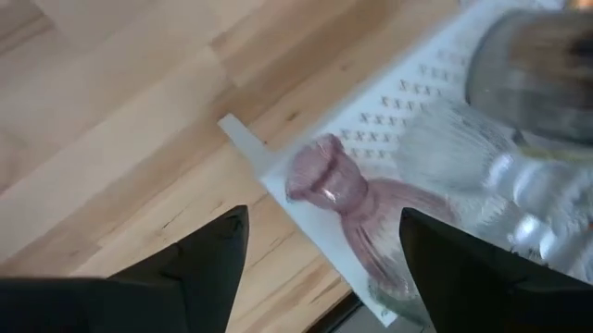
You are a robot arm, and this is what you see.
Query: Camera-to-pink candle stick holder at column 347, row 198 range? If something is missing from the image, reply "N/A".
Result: 168 mm.
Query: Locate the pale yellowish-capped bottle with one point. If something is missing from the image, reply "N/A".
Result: N/A
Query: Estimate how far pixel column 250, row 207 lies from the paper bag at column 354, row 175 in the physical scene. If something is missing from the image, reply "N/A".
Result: N/A
